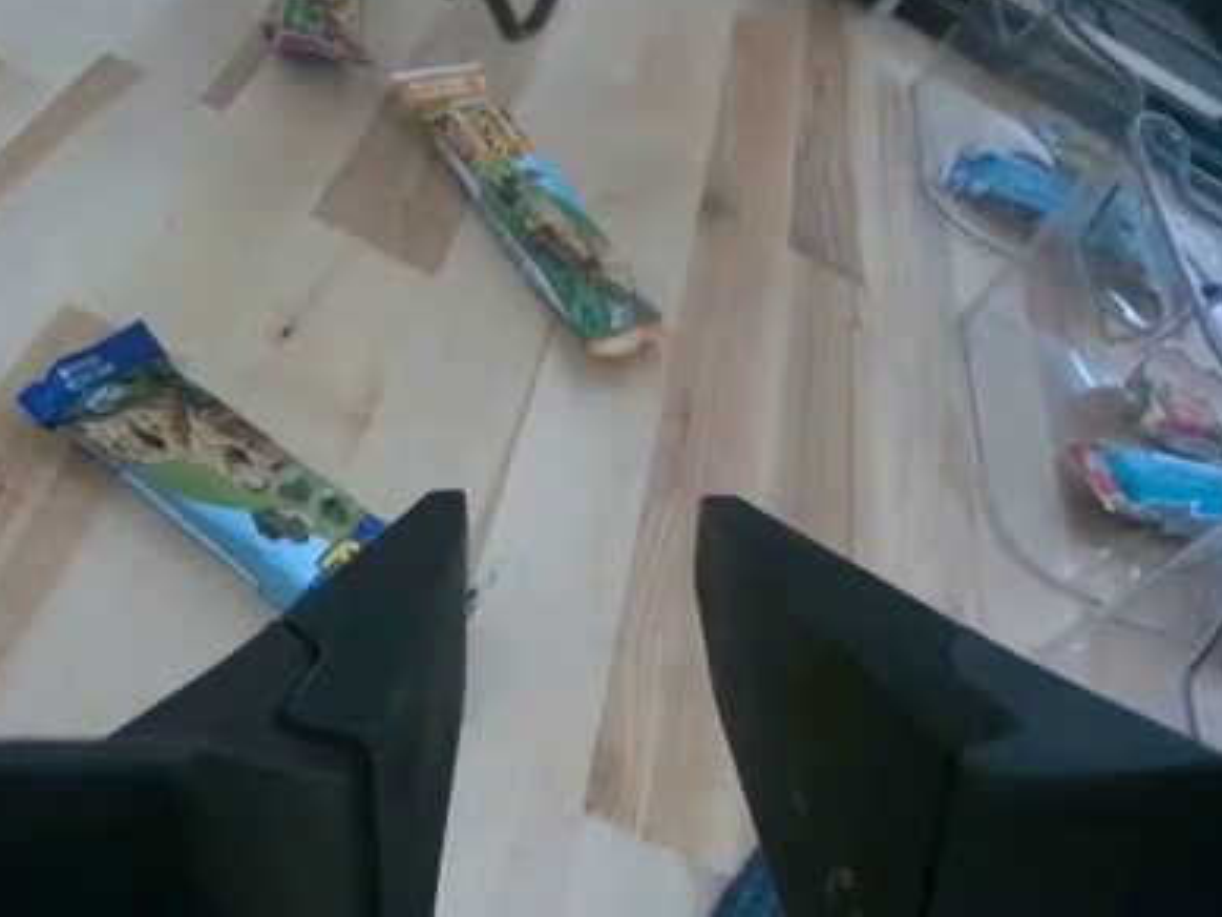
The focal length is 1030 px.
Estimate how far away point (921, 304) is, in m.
0.456
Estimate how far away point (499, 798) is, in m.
0.247
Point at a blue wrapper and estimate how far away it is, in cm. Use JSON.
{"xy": [272, 518], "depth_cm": 25.0}
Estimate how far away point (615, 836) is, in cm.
25.3
